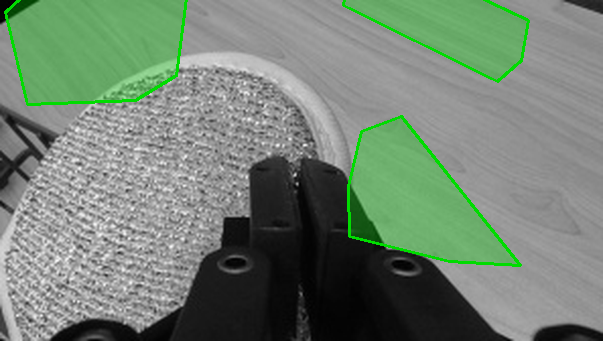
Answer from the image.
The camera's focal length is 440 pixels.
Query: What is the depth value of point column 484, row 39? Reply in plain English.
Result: The image puts point column 484, row 39 at a depth of 0.345 m.
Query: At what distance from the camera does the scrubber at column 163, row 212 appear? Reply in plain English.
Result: The scrubber at column 163, row 212 has a depth from the camera of 0.128 m.
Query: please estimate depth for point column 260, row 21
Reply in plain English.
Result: Looking through the camera, point column 260, row 21 is about 0.384 m away.
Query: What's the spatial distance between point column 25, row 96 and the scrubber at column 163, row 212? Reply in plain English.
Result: In the real scene, point column 25, row 96 and the scrubber at column 163, row 212 are separated by 0.313 m, point to point.
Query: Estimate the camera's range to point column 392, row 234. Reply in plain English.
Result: From where the picture was taken, point column 392, row 234 is about 0.260 m away.
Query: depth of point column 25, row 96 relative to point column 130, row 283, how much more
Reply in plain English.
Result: Taking point column 130, row 283 as the reference, point column 25, row 96 is farther away by 0.242 m.
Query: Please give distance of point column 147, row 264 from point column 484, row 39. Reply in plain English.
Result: The distance separating point column 147, row 264 and point column 484, row 39 is roughly 0.314 m.
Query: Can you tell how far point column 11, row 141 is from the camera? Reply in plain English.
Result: From the viewpoint of this photo, point column 11, row 141 is 0.332 m away.
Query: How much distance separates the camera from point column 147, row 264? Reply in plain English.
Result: Seen from the camera, point column 147, row 264 lies at a depth of 0.119 m.
